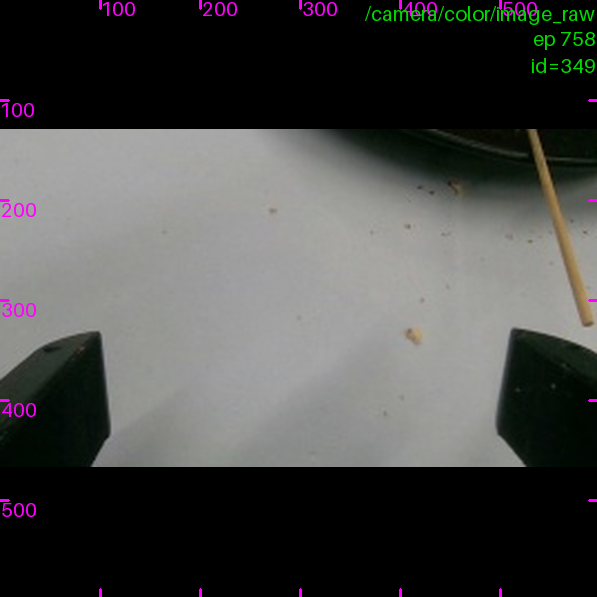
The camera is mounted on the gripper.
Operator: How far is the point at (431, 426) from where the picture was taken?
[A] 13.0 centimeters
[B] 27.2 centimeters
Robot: A
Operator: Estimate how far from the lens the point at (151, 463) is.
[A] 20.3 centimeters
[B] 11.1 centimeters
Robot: B
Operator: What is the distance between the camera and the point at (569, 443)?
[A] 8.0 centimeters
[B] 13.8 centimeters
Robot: A
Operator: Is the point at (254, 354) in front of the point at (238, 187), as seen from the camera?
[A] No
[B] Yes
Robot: B
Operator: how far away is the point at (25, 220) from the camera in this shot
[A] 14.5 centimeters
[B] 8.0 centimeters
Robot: A
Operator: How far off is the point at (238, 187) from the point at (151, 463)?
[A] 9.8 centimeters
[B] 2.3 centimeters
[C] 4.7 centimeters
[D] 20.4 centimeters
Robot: A
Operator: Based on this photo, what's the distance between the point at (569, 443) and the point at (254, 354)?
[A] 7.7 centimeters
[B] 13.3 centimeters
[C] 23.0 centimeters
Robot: A
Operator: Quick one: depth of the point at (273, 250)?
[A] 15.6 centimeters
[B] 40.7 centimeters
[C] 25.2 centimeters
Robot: A
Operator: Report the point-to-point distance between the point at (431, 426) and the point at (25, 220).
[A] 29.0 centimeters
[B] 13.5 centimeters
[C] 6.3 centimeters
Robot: B
